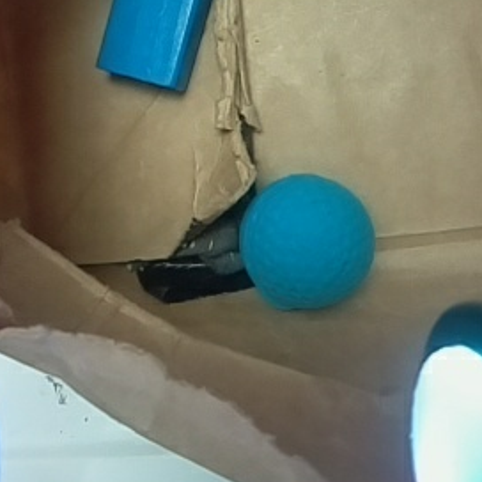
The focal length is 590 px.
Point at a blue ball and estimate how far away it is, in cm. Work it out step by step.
Pixel: (305, 227)
Opposite edges: (240, 242), (374, 242)
Size in the image = 374 - 240 = 134 px
True size ~ 4.0 cm
Depth = focal length * true size / size in the image = 590 * 4.0 / 134 = 17.6 cm
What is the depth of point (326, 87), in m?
0.200
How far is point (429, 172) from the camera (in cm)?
19.5
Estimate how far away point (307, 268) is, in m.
0.170
